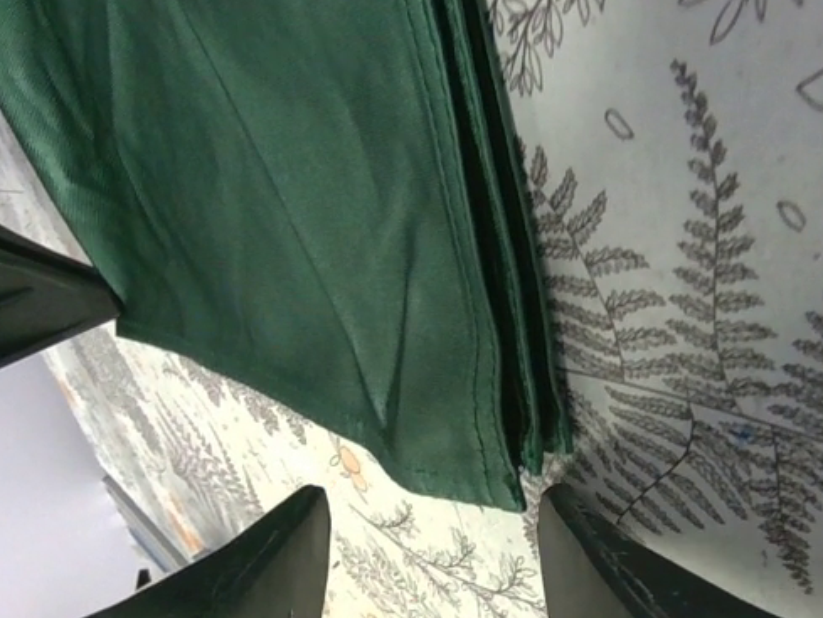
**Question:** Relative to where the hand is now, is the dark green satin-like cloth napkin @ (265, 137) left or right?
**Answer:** Left

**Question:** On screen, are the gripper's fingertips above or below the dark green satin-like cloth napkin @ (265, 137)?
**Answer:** Below

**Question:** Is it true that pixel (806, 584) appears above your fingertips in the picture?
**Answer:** No

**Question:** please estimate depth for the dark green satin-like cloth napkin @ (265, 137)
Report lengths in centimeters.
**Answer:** 15.8 cm

